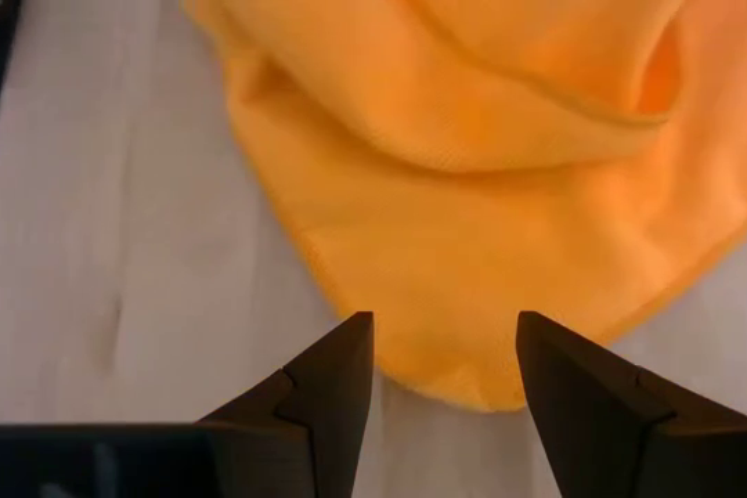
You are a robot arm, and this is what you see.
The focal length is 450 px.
<question>How far must the arm move sideways so the gripper is aligned with the orange towel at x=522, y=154?</question>
<answer>29 mm to the right.</answer>
<question>Is the orange towel higher or lower than the gripper's aim point in the wrist camera, and by what distance?</question>
<answer>32 mm up.</answer>
<question>How far must the jaws travel forward to reach the level of the orange towel?</question>
<answer>66 mm.</answer>
